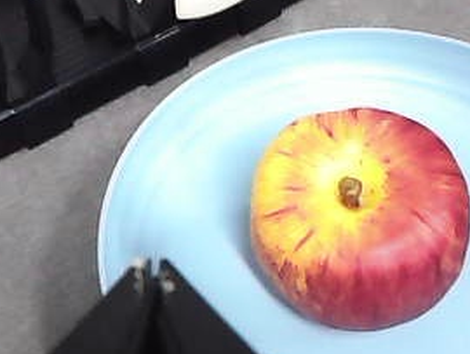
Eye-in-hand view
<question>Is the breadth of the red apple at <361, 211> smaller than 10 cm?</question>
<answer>Yep</answer>
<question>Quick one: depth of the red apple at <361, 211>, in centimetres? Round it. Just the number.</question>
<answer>24</answer>
